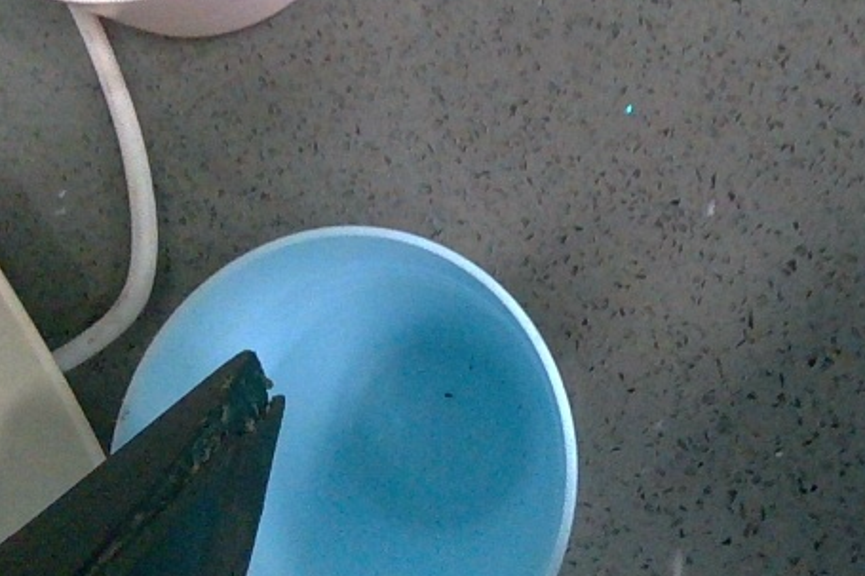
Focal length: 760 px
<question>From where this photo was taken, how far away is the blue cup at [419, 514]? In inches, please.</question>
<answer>7.6</answer>
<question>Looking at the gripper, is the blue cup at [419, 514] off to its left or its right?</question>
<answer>left</answer>
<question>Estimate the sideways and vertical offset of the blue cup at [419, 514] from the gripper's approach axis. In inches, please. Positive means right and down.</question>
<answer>-1.2, 3.8</answer>
